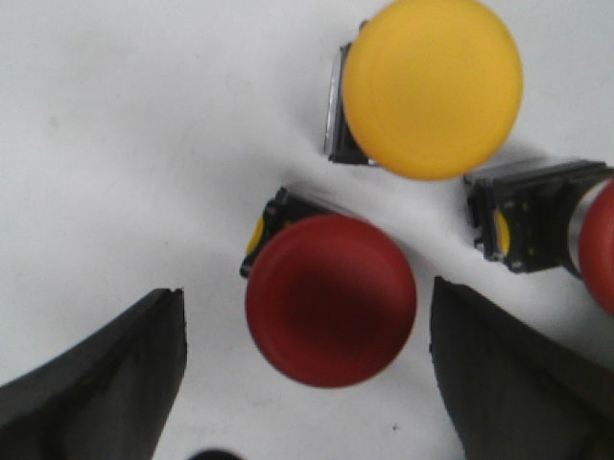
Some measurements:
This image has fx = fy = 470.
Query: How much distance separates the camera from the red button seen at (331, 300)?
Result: 0.103 metres
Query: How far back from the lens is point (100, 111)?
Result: 0.167 metres
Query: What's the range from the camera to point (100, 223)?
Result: 0.172 metres
